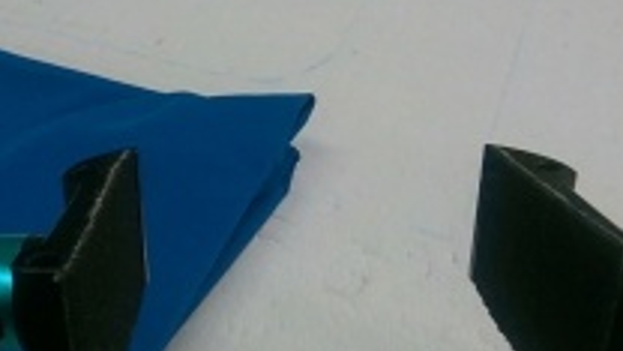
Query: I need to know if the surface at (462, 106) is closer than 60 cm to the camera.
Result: Yes.
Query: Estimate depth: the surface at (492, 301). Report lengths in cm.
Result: 10.6 cm.
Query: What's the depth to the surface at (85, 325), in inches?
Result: 3.0 in.
